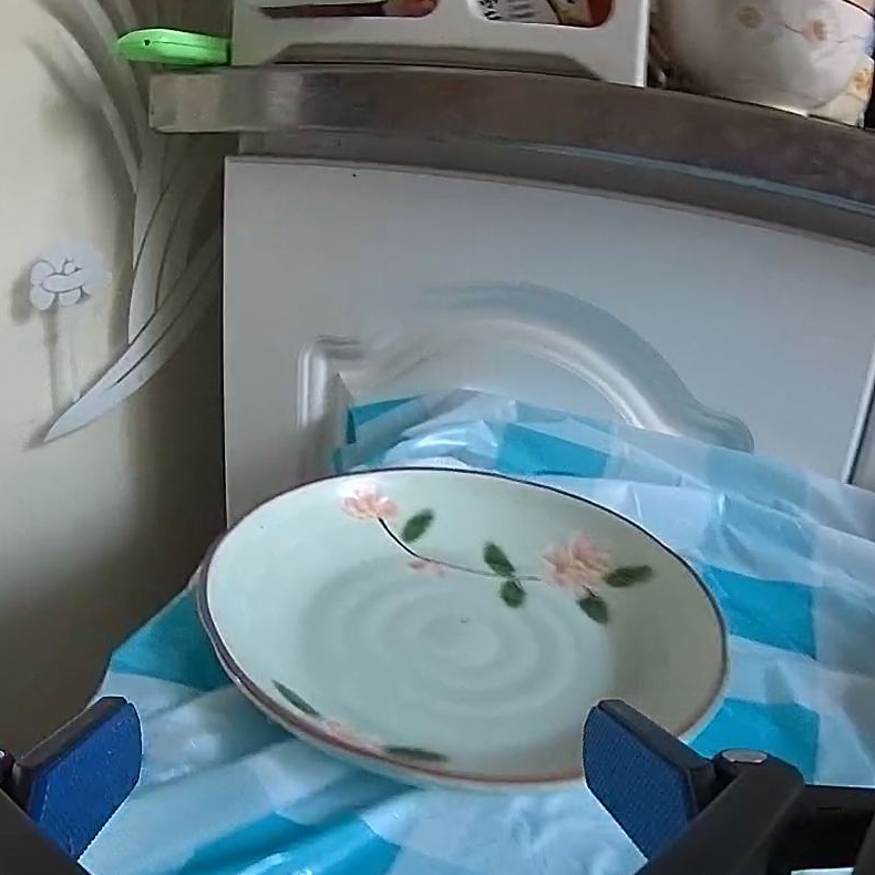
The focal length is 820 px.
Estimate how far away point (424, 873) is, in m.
0.196
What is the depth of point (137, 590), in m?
0.590
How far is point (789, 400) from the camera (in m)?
0.437
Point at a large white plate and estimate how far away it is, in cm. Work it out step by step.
Pixel: (434, 628)
Endpoints: (200, 600), (725, 658)
Size in the image = √((725 − 200)² + (658 − 600)²) = 528 px
Real size ≈ 16.5 cm
Depth = focal length × real size ÷ size in the image = 820 × 16.5 ÷ 528 = 25.6 cm
